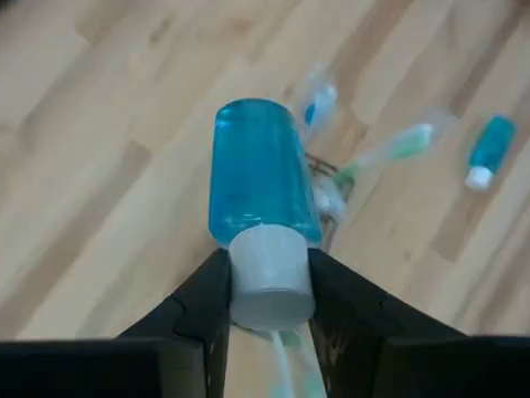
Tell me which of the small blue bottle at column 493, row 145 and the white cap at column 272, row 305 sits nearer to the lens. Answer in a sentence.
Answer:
Of the small blue bottle at column 493, row 145 and the white cap at column 272, row 305, the one in front from the camera's view is the white cap.
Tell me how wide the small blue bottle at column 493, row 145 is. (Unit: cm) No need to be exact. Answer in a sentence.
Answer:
The physical width of the small blue bottle at column 493, row 145 comes out to 3 centimeters.
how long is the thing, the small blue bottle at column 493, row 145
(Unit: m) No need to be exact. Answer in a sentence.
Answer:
The actual length of the small blue bottle at column 493, row 145 is close to 0.10 meters.
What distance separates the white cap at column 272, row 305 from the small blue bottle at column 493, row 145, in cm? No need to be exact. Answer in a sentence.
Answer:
The actual distance between the white cap at column 272, row 305 and the small blue bottle at column 493, row 145 is close to 45 centimeters.
